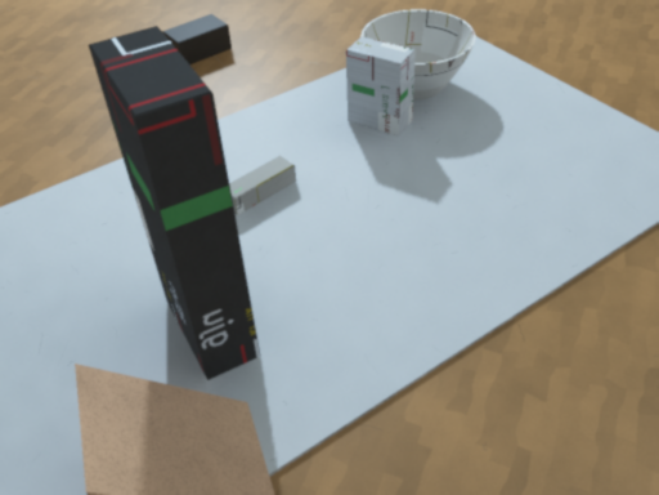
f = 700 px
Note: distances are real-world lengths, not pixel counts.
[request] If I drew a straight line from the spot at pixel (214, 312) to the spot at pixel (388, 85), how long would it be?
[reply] 25.5 cm.
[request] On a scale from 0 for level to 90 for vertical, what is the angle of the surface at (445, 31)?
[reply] 67°.
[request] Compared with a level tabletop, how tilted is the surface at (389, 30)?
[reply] 67°.
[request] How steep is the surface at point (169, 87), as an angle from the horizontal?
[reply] 0°.
